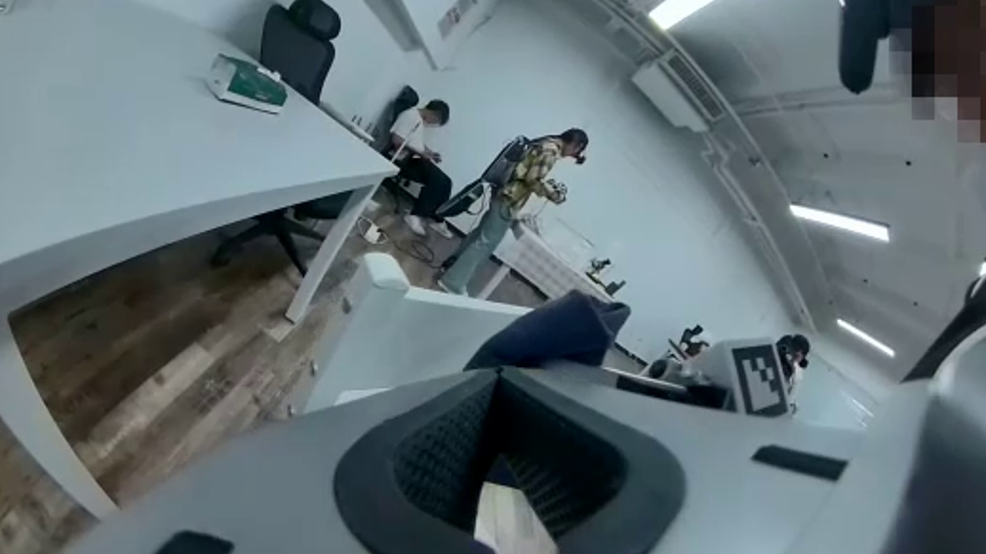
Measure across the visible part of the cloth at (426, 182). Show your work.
True size ~ 52.1 cm
Opposite edges: (418, 157), (436, 209)
Size in pixels = sqrt((436 - 418)**2 + (209 - 157)**2) = 55 px
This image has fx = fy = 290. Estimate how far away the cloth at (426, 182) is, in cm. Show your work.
Distance from the camera = focal length * true size / size in pixels = 290 * 52.1 / 55 = 274.7 cm
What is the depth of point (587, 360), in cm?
15.1
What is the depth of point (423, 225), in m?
2.705
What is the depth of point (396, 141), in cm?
247.2
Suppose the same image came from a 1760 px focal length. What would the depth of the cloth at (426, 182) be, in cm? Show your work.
Distance from the camera = focal length * true size / size in pixels = 1760 * 52.1 / 55 = 1667.2 cm
